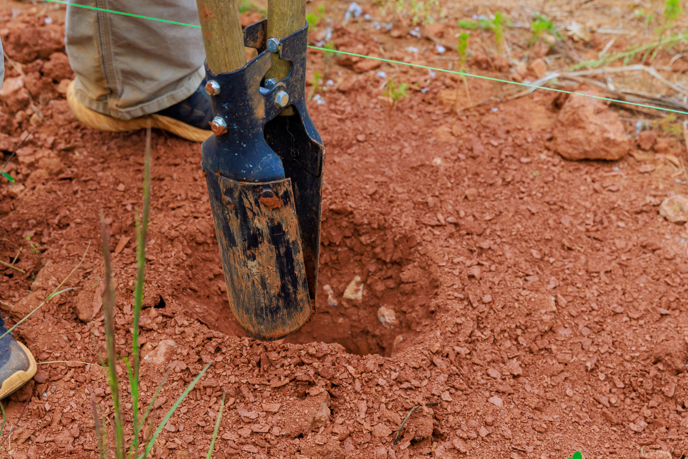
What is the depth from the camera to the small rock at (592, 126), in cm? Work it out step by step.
Edges: (553, 142), (631, 142)
Physical size across the line of sight ≈ 28.4 cm
Apparent size = 631 - 553 = 78 px
Focal length ≈ 690 px
Distance = focal length · physical size / apparent size = 690 · 28.4 / 78 = 251.2 cm
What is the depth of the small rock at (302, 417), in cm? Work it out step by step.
Edges: (274, 422), (329, 410)
Physical size across the line of sight ≈ 14.2 cm
Apparent size = √((329 - 274)² + (422 - 410)²) = 56 px
Distance = focal length · physical size / apparent size = 690 · 14.2 / 56 = 175.0 cm
